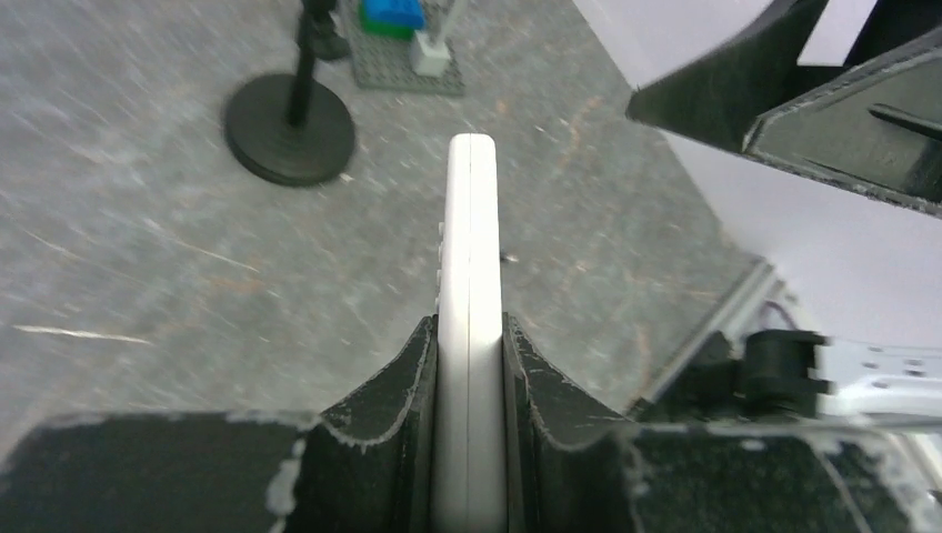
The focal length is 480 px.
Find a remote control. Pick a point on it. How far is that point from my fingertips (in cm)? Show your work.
Where the fingertips would meet: pixel (471, 330), depth ≈ 14.9 cm
Remote control: pixel (470, 244), depth ≈ 13.6 cm
Ahead = object depth - fingertip depth = 13.6 - 14.9 = -1.3 cm
Right of the fingertips ≈ 0.0 cm
Down from the fingertips ≈ -2.6 cm
Straight-line distance = √(ahead² + right² + down²) = √((-1.3)² + 0.0² + (-2.6)²) = 2.9 cm
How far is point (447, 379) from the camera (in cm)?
11.1
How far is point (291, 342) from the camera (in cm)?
37.9
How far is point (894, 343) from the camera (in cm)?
67.0
